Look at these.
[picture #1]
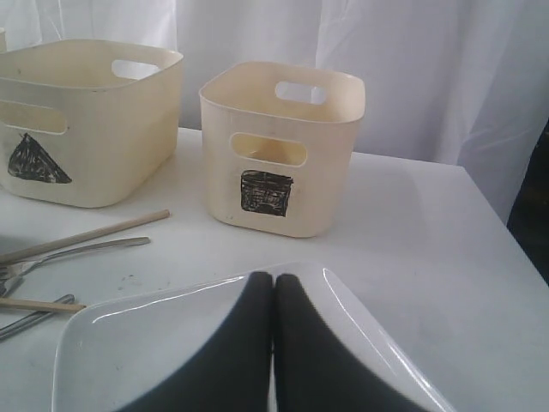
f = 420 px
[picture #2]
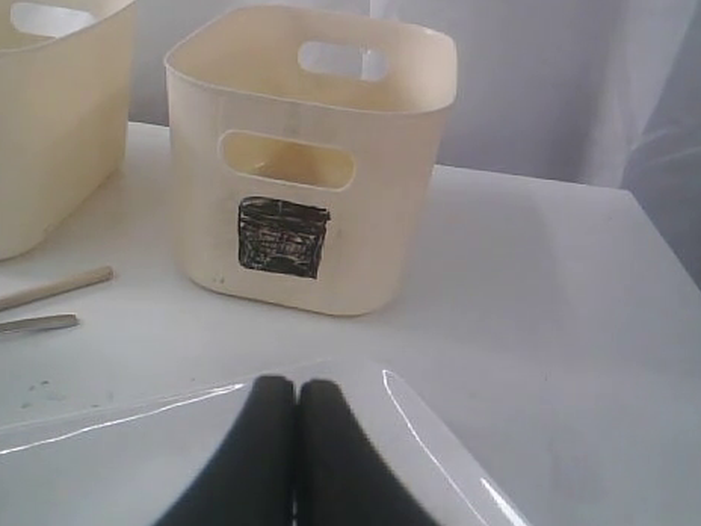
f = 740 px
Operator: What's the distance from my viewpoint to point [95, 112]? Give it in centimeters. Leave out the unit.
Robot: 54.4
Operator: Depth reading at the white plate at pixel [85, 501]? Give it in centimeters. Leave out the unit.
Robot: 34.1
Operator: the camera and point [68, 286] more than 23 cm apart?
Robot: Yes
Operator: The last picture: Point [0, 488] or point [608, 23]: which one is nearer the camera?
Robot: point [0, 488]
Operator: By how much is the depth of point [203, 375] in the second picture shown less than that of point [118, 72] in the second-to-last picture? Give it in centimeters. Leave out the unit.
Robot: 24.3
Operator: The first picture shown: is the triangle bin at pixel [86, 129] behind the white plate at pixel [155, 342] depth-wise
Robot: Yes
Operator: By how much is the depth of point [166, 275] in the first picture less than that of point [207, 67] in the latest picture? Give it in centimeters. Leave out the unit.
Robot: 9.6
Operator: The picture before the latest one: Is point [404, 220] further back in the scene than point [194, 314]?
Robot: Yes
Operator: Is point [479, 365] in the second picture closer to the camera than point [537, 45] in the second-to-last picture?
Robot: Yes
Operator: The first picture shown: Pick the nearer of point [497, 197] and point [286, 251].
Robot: point [286, 251]
